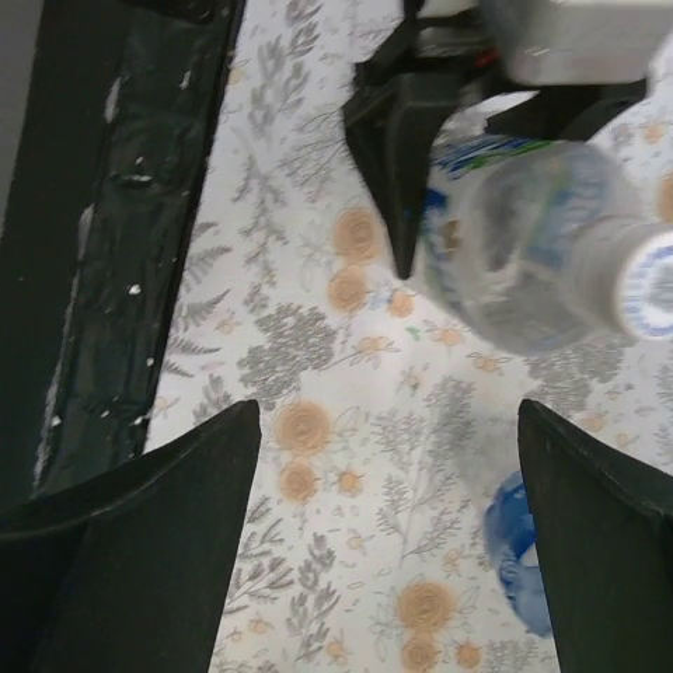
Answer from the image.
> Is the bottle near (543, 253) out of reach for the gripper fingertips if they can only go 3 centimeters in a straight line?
Yes
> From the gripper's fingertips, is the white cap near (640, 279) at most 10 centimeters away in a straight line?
Yes
